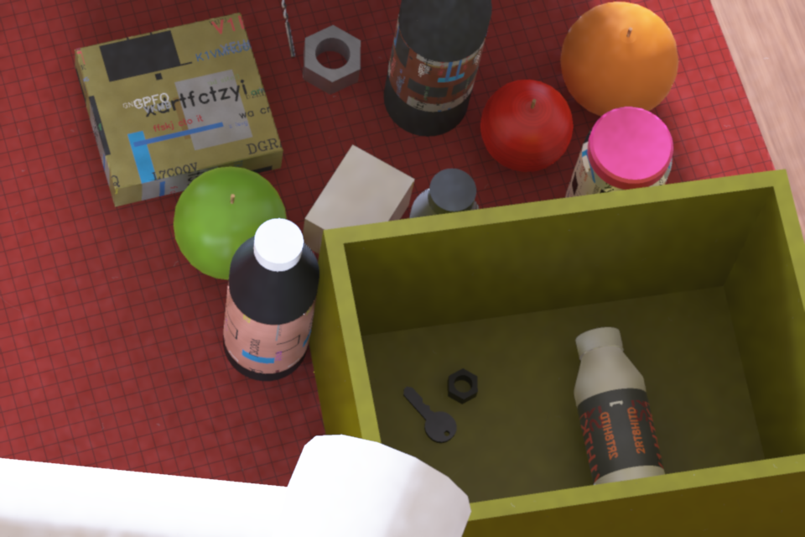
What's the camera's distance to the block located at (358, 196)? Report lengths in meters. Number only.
1.99
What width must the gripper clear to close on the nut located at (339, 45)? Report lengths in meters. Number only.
0.04
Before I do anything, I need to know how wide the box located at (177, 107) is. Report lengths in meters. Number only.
0.12
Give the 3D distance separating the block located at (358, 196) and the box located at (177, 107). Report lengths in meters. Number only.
0.14
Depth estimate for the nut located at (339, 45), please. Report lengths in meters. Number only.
2.07
